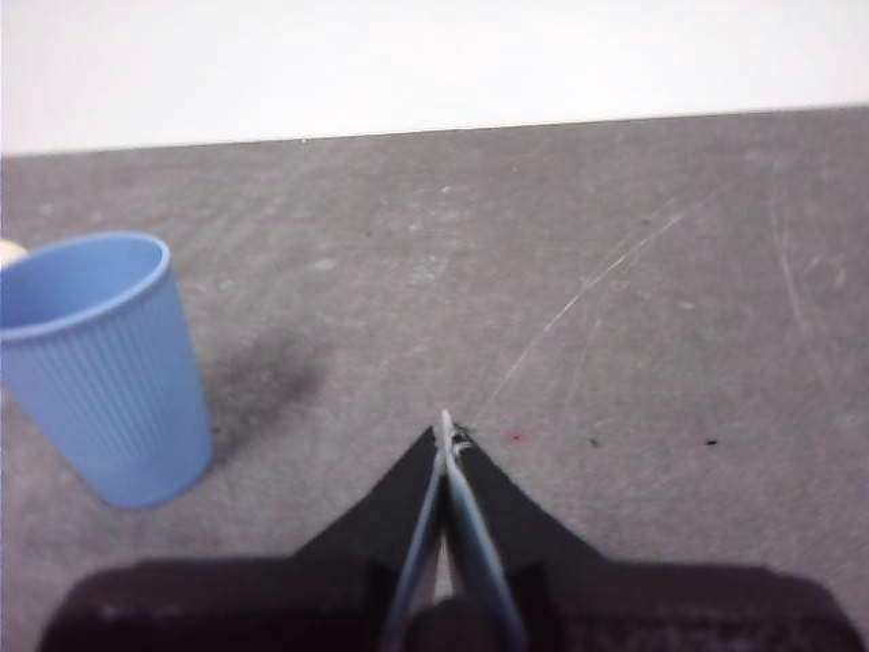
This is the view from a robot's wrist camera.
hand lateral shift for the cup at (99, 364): left: 130mm
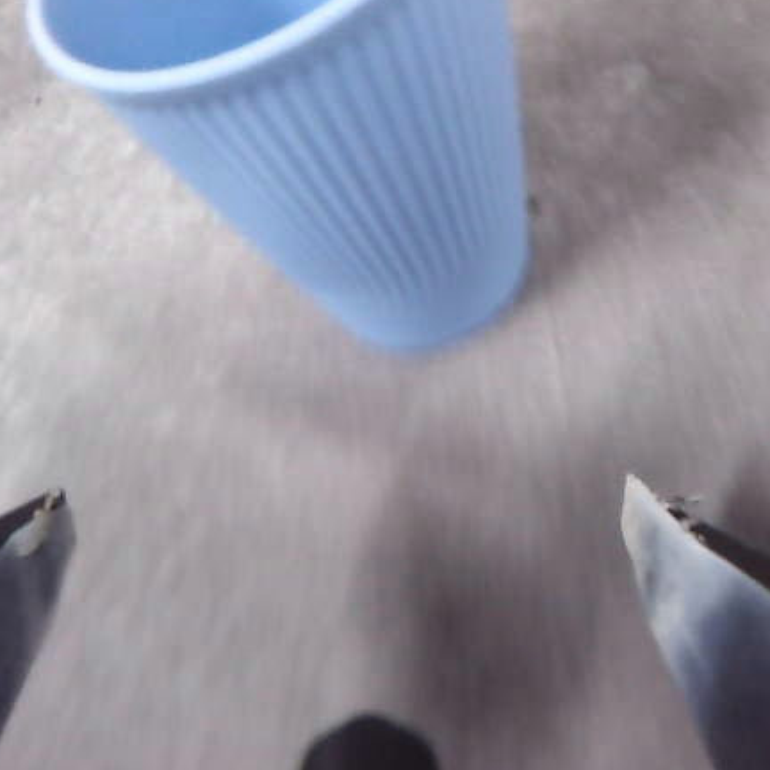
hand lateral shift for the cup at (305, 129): left: 8mm
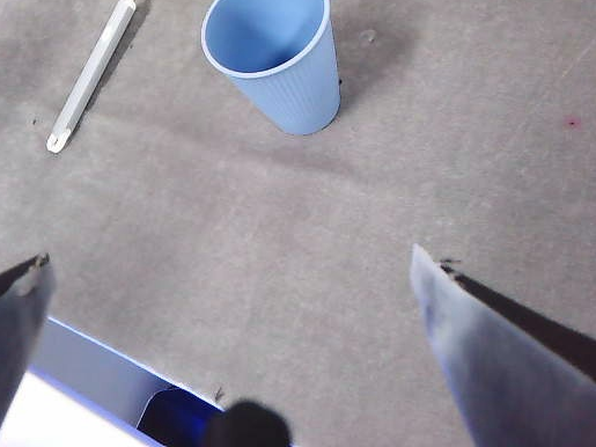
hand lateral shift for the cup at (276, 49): right: 30mm
